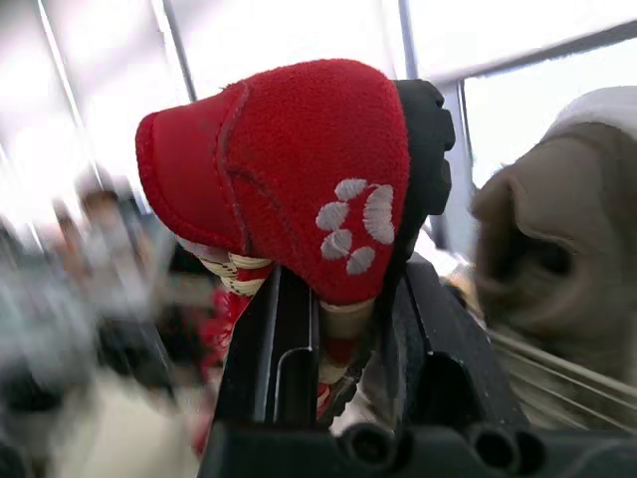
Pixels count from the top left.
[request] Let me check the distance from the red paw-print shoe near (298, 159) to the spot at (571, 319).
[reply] roughly 17.7cm
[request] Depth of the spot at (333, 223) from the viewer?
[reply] About 6.6cm.
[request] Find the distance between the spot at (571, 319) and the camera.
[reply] Its depth is about 18.2cm.
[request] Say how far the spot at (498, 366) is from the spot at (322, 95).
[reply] It's about 5.2cm.
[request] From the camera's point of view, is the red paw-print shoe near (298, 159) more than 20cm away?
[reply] no
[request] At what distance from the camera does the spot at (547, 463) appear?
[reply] It's about 4.7cm away.
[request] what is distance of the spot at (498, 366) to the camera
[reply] Close to 6.0cm.
